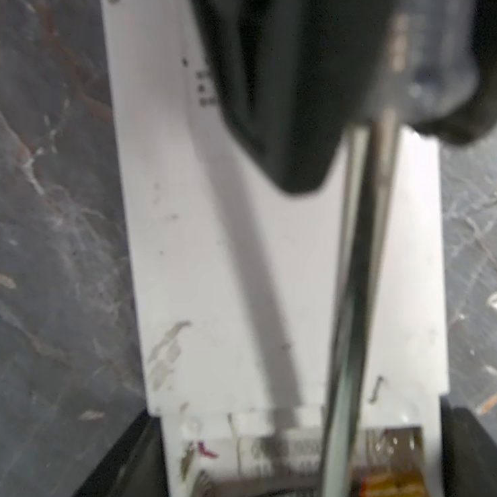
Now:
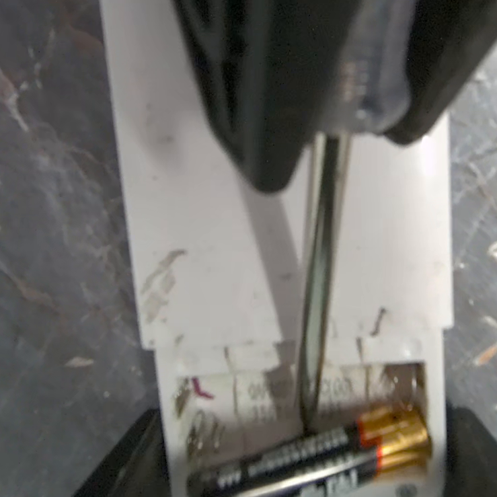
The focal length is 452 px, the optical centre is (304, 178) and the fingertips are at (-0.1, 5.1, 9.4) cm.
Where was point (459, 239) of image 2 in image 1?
[458, 292]
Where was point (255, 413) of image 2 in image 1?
[258, 472]
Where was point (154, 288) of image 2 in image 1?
[160, 357]
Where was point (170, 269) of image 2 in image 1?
[176, 339]
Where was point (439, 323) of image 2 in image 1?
[435, 390]
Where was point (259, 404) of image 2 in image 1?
[261, 463]
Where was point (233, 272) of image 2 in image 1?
[236, 343]
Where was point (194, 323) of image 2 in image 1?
[198, 391]
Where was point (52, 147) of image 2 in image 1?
[66, 208]
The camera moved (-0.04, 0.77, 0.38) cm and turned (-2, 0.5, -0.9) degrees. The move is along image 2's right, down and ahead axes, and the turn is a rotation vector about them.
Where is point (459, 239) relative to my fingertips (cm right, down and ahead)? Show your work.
Same point in image 1: (458, 292)
Lens distortion: small, but non-square pixels can throw off triangulation
Depth by eye ≈ 9.3 cm
Right of the camera = (x − centre x) × depth / focal length = (459 − 304) × 9.3 / 452 = 3.2 cm
Down from the camera = (y − centre y) × depth / focal length = (239 − 178) × 9.3 / 452 = 1.3 cm
From the fingertips = (right, down, depth) − fingertips = (3.2, 1.3, 9.3) − (-0.1, 5.1, 9.4) = (3.3, -3.8, -0.1) cm
Between the fingers? no
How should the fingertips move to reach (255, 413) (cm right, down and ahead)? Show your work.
Same point in image 1: (258, 472)
Lens distortion: small, but non-square pixels can throw off triangulation
Depth by eye ≈ 8.7 cm
Right of the camera ≈ -1.0 cm
Down from the camera ≈ 4.3 cm
From the fingertips = (right, down, depth) − fingertips = (-1.0, 4.3, 8.7) − (-0.1, 5.1, 9.4) = (-0.9, -0.8, -0.7) cm
Between the fingers? maybe
